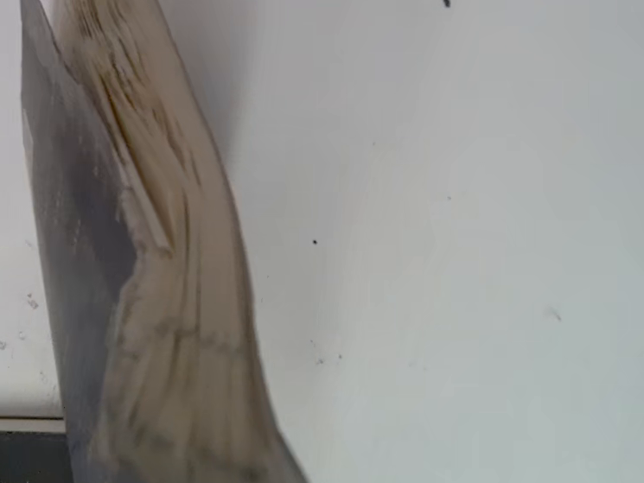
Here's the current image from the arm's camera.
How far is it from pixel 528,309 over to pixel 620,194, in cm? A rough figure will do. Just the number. 4
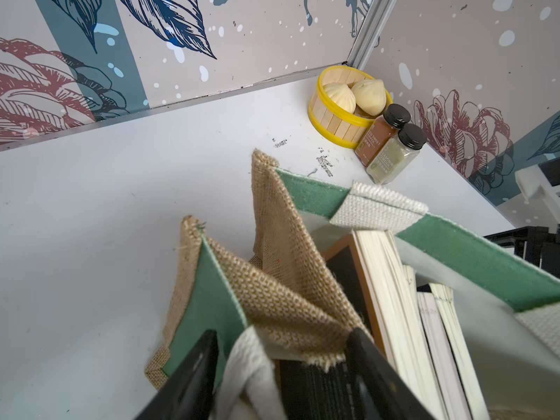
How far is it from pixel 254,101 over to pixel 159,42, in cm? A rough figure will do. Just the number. 18
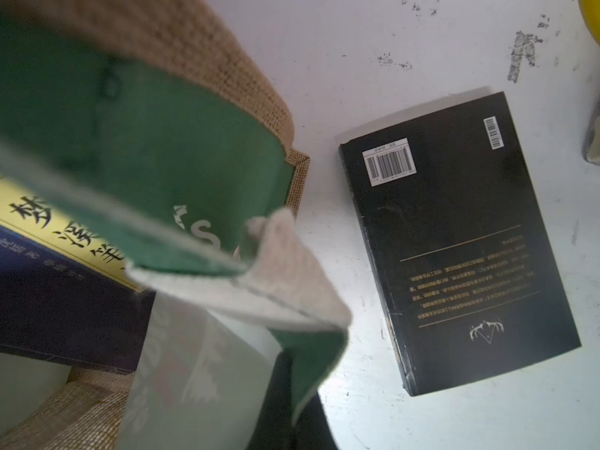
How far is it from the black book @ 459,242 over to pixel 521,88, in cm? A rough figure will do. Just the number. 15
